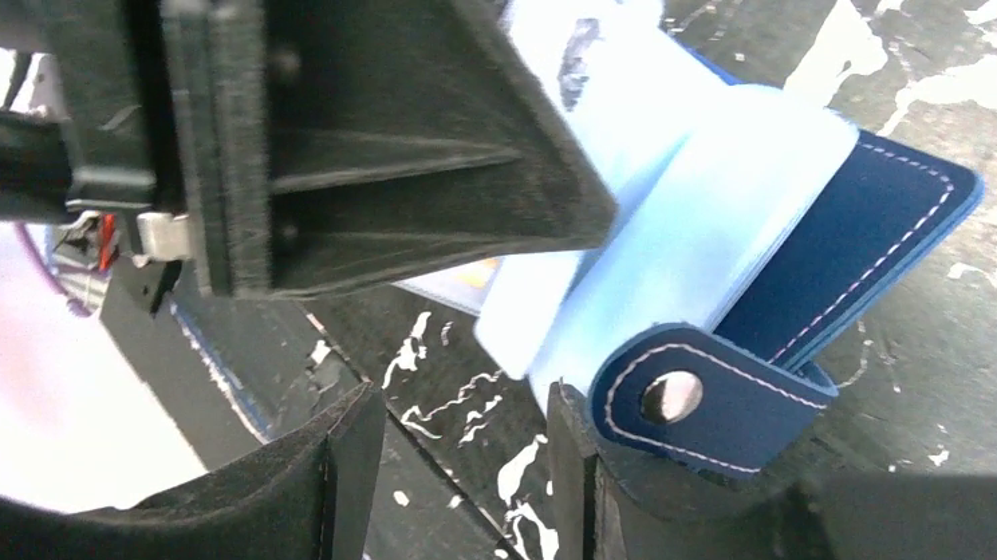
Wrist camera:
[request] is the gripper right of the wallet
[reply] no
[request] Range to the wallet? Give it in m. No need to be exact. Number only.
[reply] 0.11
